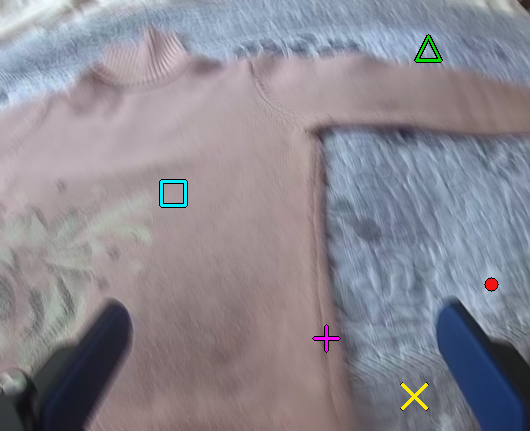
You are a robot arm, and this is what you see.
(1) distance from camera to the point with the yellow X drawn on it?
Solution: 25.1 cm.
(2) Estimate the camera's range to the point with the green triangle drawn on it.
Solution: 48.2 cm.
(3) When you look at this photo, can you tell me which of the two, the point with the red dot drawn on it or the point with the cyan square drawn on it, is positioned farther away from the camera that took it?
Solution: The point with the cyan square drawn on it.
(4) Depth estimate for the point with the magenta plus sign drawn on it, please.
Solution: 27.3 cm.
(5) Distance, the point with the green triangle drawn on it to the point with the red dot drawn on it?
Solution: 37.2 cm.
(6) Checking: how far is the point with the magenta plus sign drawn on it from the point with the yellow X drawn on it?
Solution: 8.7 cm.
